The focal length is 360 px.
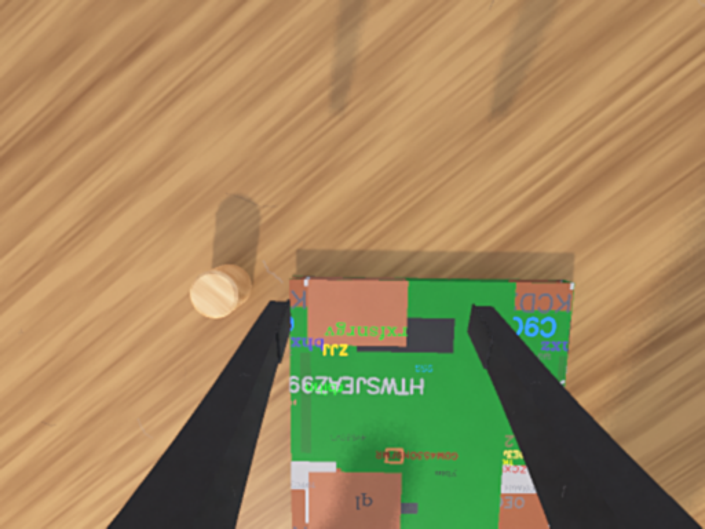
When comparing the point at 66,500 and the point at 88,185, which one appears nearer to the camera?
the point at 88,185

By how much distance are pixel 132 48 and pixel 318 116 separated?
9.8 centimetres

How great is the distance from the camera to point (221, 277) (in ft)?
0.56

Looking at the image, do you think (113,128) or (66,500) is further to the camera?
(66,500)

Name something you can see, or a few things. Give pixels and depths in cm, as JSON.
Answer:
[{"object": "cylinder", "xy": [221, 291], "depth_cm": 17.3}, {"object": "book", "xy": [411, 402], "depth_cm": 19.6}]

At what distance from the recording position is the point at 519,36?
0.590 ft

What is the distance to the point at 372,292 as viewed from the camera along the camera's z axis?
0.19 m

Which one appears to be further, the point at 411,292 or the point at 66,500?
the point at 66,500

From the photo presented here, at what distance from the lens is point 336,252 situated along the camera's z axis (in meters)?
0.20

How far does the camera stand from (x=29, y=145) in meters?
0.19

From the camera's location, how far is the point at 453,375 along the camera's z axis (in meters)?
0.19

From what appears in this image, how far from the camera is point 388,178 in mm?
190

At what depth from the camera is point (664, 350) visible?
0.20m

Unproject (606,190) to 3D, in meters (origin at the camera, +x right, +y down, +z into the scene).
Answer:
(0.132, -0.038, 0.190)

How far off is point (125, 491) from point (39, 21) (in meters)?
0.26

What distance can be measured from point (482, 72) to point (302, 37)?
3.60 inches

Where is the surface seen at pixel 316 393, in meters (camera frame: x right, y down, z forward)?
(-0.020, 0.069, 0.195)

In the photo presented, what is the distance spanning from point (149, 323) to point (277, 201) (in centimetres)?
9.8
